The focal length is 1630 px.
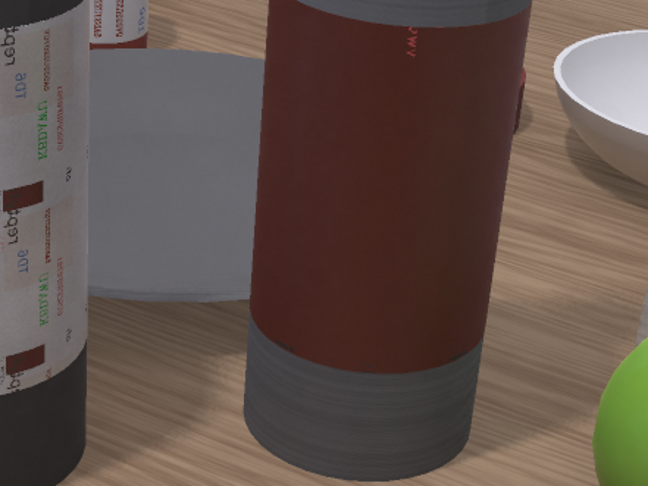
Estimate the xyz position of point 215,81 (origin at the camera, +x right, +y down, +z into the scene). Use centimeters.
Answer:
(-5.0, -7.4, 75.1)

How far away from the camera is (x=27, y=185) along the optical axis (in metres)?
0.44

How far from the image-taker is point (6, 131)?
43.0cm

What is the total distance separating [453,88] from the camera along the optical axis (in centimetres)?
45.3

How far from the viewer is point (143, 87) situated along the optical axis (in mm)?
746

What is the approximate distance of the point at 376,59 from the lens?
446 mm

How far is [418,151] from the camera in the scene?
459 mm

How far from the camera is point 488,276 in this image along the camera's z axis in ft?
1.65

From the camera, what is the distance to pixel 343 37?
0.45 m

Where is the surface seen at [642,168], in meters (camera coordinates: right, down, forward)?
(0.134, -0.031, 0.687)

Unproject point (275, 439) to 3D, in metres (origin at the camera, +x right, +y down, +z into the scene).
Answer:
(-0.015, 0.062, 0.516)

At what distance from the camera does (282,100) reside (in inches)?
18.49
